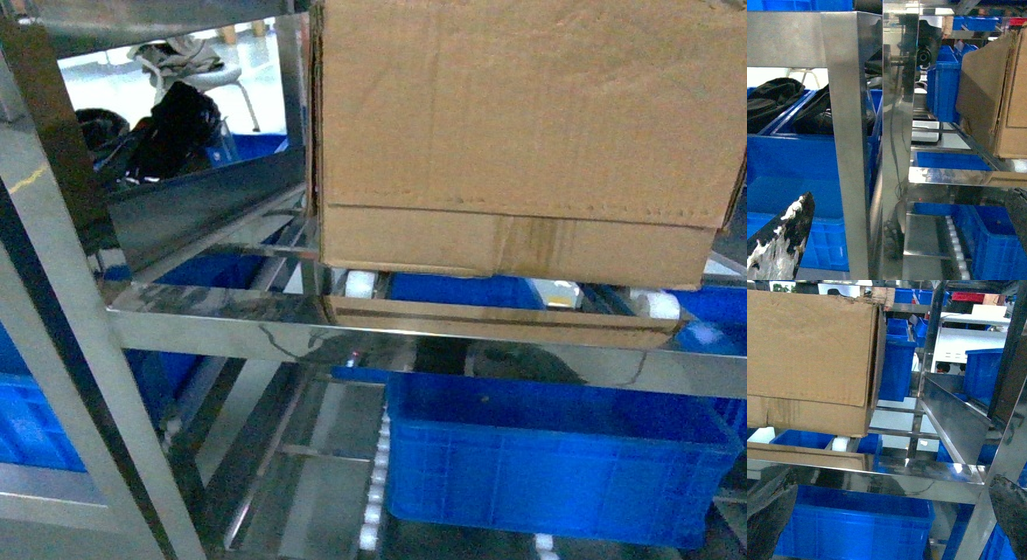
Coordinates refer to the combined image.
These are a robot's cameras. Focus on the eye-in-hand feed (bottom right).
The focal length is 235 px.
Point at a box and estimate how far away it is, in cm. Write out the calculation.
Pixel: (780, 350)
Opposite edges: (772, 426), (784, 293)
Apparent span = √((784 − 772)² + (426 − 293)²) = 134 px
Actual span ≈ 19.3 cm
Depth = focal length × actual span ÷ apparent span = 235 × 19.3 ÷ 134 = 33.8 cm
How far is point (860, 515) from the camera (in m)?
0.571
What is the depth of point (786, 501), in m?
0.089
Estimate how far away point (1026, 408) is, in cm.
24.7
